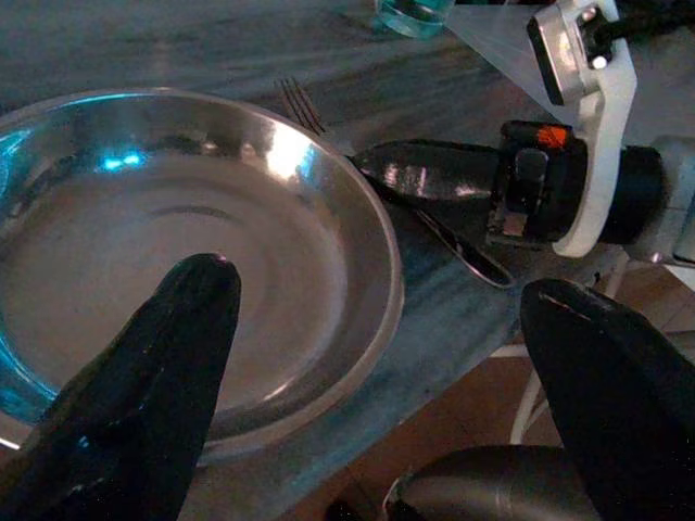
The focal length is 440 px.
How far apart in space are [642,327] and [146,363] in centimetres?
7.8

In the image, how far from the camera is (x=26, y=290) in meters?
0.15

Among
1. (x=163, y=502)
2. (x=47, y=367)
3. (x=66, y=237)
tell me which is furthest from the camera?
(x=66, y=237)

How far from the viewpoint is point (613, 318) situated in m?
0.07

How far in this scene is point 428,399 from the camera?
0.18 meters

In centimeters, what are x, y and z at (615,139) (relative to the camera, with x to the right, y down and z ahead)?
(10.9, -4.9, 18.0)

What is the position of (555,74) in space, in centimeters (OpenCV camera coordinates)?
(8.5, -7.6, 18.1)

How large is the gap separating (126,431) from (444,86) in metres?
0.35

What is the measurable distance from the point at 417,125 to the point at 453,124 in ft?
0.12

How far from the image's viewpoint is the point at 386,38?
37.2cm

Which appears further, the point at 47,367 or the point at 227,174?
the point at 227,174

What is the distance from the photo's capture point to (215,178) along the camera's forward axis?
0.21 m

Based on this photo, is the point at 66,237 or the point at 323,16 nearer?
the point at 66,237

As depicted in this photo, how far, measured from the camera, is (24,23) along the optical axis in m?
0.25

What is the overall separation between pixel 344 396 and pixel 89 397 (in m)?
0.09

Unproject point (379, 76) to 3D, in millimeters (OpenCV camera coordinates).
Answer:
(22, -135, 328)

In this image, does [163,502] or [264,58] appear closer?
[163,502]

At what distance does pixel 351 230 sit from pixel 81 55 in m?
0.18

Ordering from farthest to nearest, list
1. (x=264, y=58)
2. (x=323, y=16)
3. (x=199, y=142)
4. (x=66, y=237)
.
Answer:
(x=323, y=16) → (x=264, y=58) → (x=199, y=142) → (x=66, y=237)

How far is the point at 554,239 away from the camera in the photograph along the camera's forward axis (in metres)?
0.21

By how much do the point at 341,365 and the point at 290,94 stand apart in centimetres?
18.8

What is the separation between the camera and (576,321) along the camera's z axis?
0.08m

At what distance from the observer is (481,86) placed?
0.37m
